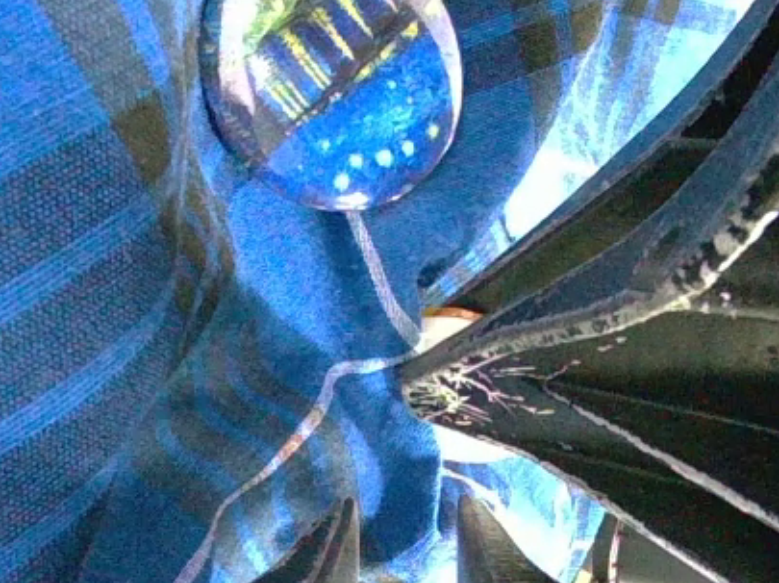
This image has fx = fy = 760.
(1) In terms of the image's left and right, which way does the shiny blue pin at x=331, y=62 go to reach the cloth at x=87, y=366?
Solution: Left
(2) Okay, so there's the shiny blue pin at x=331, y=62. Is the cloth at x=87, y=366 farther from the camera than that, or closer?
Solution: Closer
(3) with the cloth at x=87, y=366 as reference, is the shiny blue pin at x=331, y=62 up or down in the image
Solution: Up
